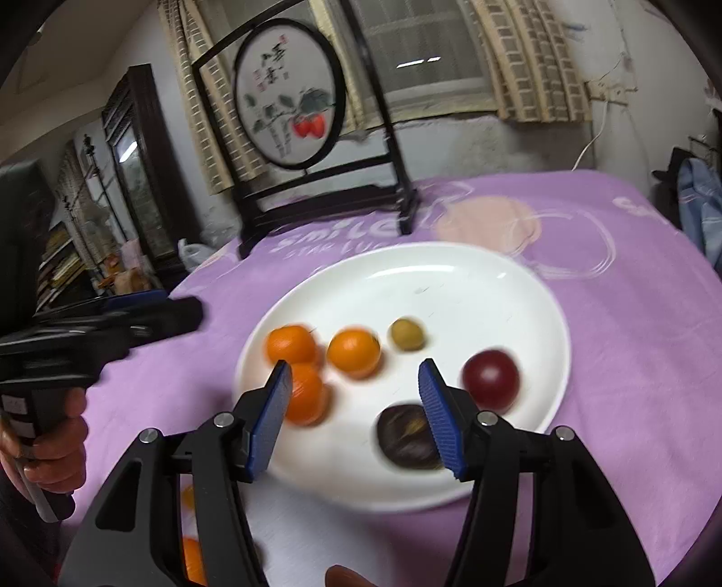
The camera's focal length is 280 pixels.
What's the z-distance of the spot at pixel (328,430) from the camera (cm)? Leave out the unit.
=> 17.6
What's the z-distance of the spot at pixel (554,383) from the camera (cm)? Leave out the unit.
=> 12.4
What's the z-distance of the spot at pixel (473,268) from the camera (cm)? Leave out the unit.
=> 24.9
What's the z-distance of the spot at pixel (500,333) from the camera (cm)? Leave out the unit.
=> 19.6
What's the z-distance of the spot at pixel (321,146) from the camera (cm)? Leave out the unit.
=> 39.9
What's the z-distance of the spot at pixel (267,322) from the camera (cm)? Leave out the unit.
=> 25.3
